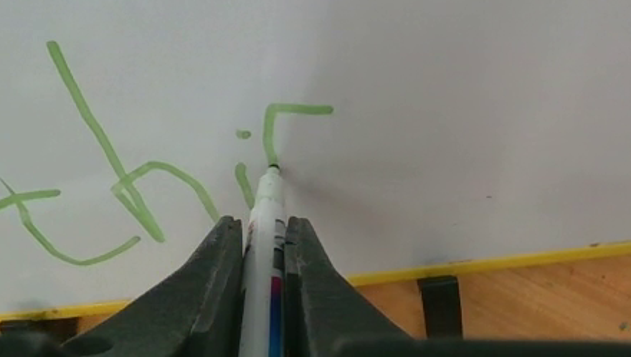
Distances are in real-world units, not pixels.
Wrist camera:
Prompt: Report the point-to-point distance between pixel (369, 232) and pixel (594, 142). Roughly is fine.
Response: approximately 76 millimetres

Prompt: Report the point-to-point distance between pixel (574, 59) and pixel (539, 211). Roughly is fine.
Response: approximately 56 millimetres

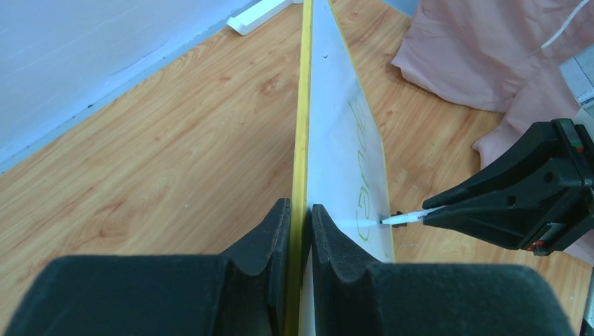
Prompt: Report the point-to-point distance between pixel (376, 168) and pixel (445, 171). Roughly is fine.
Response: approximately 178 millimetres

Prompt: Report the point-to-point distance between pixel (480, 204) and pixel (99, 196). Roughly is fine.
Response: approximately 425 millimetres

